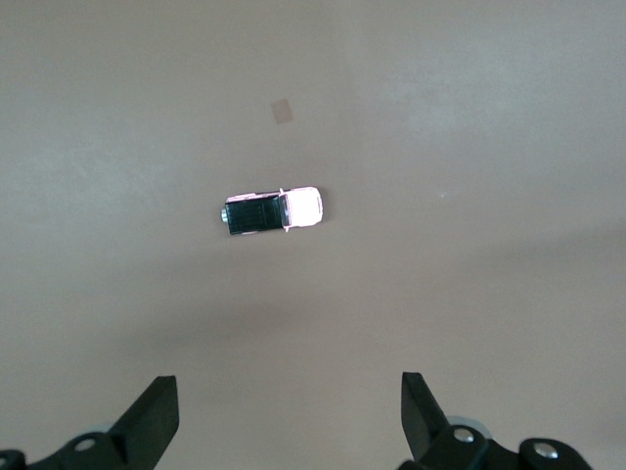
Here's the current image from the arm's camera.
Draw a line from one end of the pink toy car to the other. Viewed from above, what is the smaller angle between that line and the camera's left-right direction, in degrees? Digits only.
6
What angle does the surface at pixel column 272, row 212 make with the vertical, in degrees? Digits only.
88
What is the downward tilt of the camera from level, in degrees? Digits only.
80
